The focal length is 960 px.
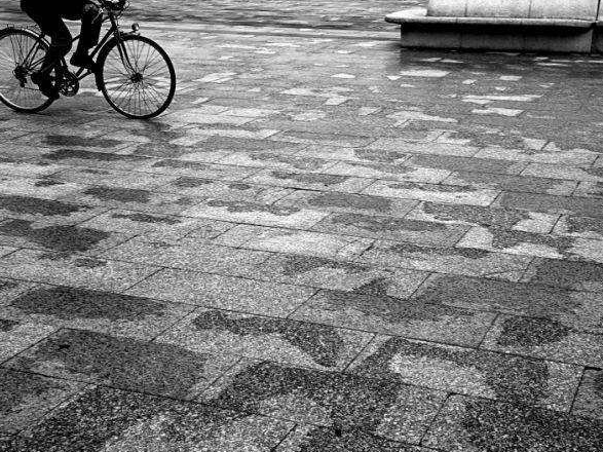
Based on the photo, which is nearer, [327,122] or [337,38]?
[327,122]

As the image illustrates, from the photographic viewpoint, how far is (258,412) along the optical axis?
3.69 m

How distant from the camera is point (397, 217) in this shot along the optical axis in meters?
6.10

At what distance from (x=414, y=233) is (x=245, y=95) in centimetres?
495

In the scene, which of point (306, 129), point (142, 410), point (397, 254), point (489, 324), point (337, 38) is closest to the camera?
point (142, 410)

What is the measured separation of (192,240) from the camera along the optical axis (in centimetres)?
569

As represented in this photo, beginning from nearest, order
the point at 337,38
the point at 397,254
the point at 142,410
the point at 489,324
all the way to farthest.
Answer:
the point at 142,410
the point at 489,324
the point at 397,254
the point at 337,38

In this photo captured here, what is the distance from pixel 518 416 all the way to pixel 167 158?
181 inches

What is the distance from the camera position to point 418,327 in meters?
4.45

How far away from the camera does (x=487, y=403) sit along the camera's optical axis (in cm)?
374

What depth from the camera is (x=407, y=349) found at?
4.22 metres

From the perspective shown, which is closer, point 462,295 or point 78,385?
point 78,385

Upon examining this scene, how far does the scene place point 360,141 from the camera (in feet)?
26.9

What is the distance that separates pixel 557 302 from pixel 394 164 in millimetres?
2856

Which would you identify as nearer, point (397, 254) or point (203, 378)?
point (203, 378)

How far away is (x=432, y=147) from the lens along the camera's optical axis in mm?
7961

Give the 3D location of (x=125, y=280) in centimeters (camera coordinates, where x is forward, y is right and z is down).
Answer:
(506, -92, 29)

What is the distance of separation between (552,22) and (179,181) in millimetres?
7355

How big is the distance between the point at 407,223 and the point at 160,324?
2033 millimetres

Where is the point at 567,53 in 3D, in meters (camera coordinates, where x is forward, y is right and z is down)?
(12.91, 3.57, -2.31)

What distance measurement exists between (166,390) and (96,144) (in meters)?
4.66

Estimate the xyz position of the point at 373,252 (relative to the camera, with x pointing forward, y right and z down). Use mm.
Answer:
(5464, 408, 149)

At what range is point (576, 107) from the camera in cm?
948
